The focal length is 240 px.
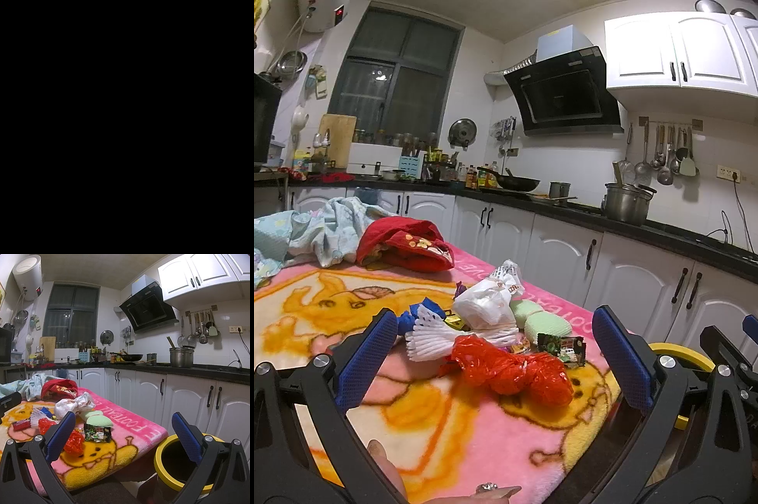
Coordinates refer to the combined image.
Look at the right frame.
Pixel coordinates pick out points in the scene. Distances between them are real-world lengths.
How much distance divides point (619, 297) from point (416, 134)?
2.140 meters

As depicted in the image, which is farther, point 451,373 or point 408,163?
point 408,163

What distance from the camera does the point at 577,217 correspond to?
97.4 centimetres

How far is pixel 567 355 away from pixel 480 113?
253.4 centimetres

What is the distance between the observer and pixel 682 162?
3.112 feet

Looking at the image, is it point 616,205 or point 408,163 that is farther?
point 408,163

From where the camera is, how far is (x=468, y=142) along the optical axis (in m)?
2.239

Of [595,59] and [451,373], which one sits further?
[595,59]

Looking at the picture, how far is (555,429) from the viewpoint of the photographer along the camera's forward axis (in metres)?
0.190

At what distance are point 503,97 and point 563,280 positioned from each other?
6.864ft

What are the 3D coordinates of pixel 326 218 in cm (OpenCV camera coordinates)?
(-43.7, -8.0, 45.7)

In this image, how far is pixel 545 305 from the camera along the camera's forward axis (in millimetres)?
487

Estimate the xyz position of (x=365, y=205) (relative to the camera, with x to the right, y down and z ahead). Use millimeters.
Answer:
(-368, -121, 543)

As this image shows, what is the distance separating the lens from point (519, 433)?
0.593ft

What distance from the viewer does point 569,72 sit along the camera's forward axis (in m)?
1.189

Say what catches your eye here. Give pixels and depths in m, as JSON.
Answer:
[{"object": "crumpled red plastic bag", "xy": [515, 368], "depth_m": 0.227}, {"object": "knotted white plastic bag", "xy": [488, 303], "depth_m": 0.286}, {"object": "pink cartoon blanket", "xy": [297, 318], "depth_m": 0.239}]

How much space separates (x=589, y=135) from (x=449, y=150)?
4.440 feet

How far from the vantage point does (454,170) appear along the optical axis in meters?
2.135
